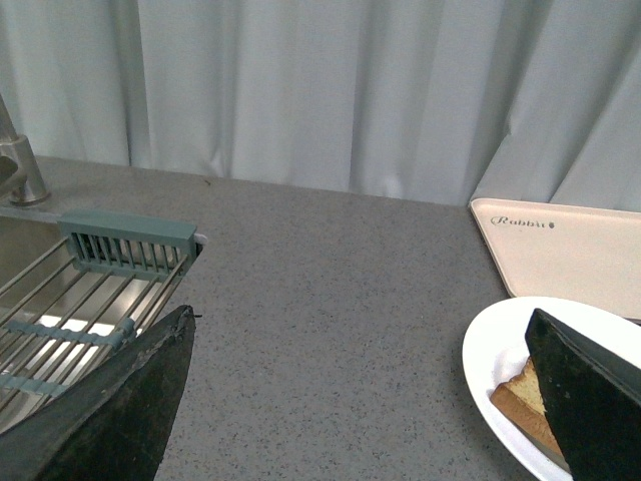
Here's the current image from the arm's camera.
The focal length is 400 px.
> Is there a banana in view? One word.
No
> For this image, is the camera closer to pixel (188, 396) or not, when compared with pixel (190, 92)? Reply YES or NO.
YES
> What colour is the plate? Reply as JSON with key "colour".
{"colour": "white"}
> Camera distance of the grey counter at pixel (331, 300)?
about 45.7 cm
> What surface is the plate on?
A speckled grey countertop
